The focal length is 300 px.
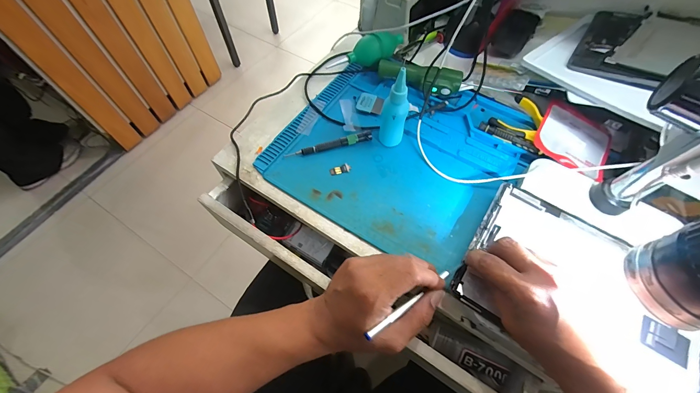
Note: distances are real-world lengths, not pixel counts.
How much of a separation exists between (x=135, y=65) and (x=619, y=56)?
4.845 ft

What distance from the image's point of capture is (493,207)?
14.72 inches

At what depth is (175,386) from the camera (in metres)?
0.297

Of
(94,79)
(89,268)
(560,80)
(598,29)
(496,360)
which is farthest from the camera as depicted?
(89,268)

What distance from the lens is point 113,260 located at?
1203mm

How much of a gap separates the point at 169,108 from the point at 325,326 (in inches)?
59.08

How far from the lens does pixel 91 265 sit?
1.192 metres

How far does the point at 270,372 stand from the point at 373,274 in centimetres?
16.4

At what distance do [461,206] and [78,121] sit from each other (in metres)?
1.737

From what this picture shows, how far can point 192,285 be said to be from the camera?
1.104m

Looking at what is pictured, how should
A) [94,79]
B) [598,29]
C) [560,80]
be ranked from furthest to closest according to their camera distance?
1. [94,79]
2. [598,29]
3. [560,80]

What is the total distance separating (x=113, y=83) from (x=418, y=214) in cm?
131.9

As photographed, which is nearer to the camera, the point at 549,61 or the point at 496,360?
the point at 496,360

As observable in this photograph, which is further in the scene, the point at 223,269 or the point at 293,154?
the point at 223,269

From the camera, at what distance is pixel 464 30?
550 millimetres

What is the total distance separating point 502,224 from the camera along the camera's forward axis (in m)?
0.358

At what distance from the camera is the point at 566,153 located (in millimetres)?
428

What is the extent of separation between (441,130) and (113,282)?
1.404 m

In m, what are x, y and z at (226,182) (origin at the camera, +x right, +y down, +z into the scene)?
(-0.191, -0.022, 0.457)

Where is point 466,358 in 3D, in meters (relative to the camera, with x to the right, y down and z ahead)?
(0.148, 0.206, 0.374)

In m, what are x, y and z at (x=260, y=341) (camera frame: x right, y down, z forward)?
(-0.095, 0.155, 0.315)

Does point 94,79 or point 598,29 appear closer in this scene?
point 598,29

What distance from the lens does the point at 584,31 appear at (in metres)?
0.493
